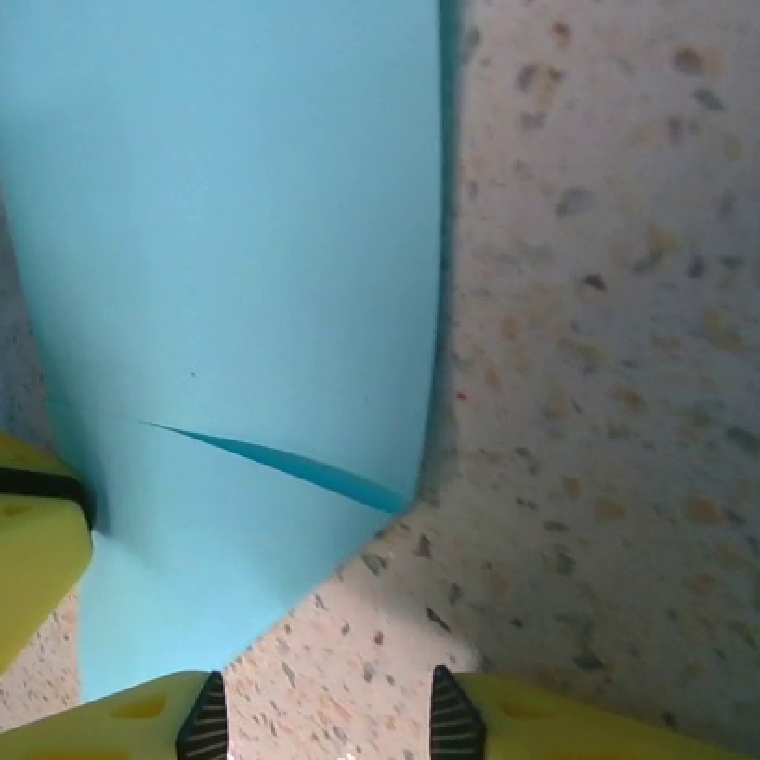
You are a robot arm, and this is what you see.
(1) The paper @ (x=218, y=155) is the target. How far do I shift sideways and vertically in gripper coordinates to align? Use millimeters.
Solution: left by 17 and up by 62
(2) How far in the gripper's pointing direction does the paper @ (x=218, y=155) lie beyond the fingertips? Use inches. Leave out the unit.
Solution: 1.8
